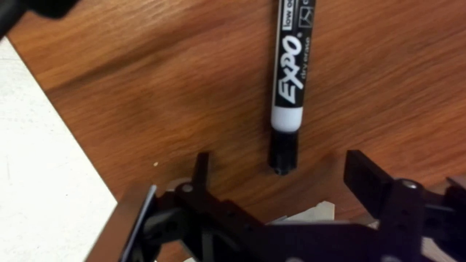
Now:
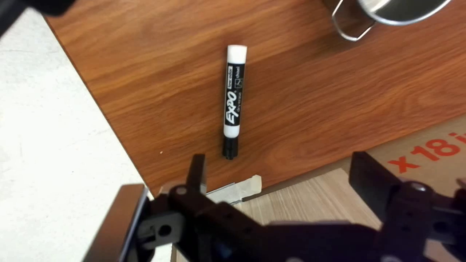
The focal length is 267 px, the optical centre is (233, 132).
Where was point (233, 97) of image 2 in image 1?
[294, 48]
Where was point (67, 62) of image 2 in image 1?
hidden
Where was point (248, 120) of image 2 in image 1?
[315, 100]
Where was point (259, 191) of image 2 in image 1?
hidden
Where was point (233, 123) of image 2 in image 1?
[294, 101]
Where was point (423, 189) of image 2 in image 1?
on the gripper
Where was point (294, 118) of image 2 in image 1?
[397, 95]
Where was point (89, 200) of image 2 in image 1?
[86, 227]
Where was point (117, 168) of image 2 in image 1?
hidden
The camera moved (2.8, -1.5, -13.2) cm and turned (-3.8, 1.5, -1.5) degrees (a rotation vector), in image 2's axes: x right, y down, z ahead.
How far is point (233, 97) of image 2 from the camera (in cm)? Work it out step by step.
In image 1: (294, 48)
Lens distortion: small
Corrected for the turn = (294, 48) rotated by (3.8, -1.5, 1.5) degrees = (290, 30)
Shift in y = 30 − 97 = -67 px
Pixels from centre = 30 − 132 = -102 px
Depth = (focal length × move down − pixels from centre × move ahead) / shift = (267 × (-1.5) − (-102) × (-13.2)) / (-67) = (-400.5 − 1346.4) / (-67) = -1746.9 / (-67) = 26.1 cm
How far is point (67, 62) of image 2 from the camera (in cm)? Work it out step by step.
In image 1: hidden, so can't triangulate
Depth ≈ 89.5 cm
